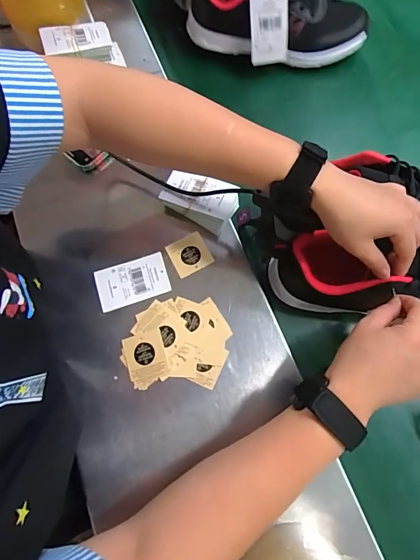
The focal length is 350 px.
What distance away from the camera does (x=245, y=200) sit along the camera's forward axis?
0.421 m

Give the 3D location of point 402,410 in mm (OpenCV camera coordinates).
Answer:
(211, 141, 372)

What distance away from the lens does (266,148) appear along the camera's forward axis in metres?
0.278

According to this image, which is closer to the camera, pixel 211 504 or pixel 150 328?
pixel 211 504

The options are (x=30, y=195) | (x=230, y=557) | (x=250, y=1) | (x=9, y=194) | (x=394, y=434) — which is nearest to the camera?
(x=230, y=557)

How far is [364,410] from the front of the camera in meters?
0.271

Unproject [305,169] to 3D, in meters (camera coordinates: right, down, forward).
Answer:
(0.078, -0.090, 0.275)

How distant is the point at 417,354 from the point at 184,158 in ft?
0.799

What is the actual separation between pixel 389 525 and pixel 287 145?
1.226ft

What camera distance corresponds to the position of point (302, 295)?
38.6 cm

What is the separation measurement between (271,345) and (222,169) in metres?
0.194

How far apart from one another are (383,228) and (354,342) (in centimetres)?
9.9

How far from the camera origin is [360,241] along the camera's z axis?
11.47 inches

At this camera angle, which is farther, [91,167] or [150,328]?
[91,167]

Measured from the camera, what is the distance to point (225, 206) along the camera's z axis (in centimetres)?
40.7

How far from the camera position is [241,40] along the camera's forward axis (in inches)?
18.87

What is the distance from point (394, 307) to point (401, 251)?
0.051 meters

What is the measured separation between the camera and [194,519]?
0.261 meters

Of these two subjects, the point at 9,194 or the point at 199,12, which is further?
the point at 199,12

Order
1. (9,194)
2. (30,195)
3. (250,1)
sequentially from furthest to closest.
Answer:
(30,195) > (250,1) > (9,194)

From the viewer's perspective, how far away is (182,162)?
300mm

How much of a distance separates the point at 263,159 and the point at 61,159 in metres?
0.665

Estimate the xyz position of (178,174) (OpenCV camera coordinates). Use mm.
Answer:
(-36, -125, 414)
